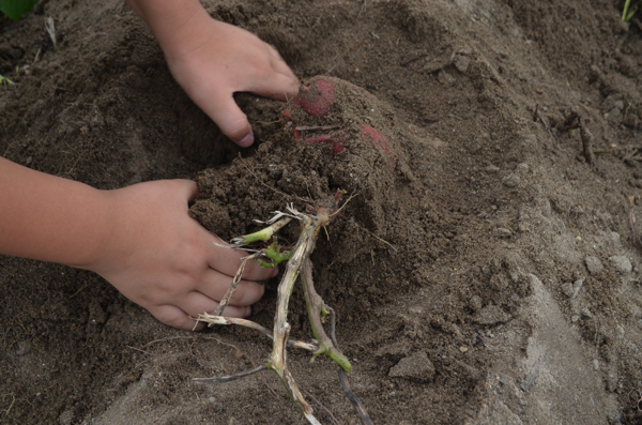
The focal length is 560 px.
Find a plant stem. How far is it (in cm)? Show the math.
Pixel: (283, 305)
Endpoints: (304, 414), (306, 215)
Size in pixels = sqrt((306 - 304)**2 + (414 - 215)**2) = 199 px
Physical size ~ 15.5 cm
Depth = focal length * physical size / size in pixels = 560 * 15.5 / 199 = 43.6 cm
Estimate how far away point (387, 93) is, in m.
0.650
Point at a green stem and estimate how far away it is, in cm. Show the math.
Pixel: (316, 318)
Endpoints: (303, 261), (347, 372)
Size in pixels = sqrt((347 - 303)**2 + (372 - 261)**2) = 119 px
Physical size ~ 9.6 cm
Depth = focal length * physical size / size in pixels = 560 * 9.6 / 119 = 45.2 cm
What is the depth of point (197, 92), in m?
0.621
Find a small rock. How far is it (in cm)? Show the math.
Pixel: (414, 368)
Endpoints: (388, 373), (433, 366)
Size in pixels = sqrt((433 - 388)**2 + (373 - 366)**2) = 46 px
Physical size ~ 3.8 cm
Depth = focal length * physical size / size in pixels = 560 * 3.8 / 46 = 46.3 cm
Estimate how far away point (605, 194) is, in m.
0.601
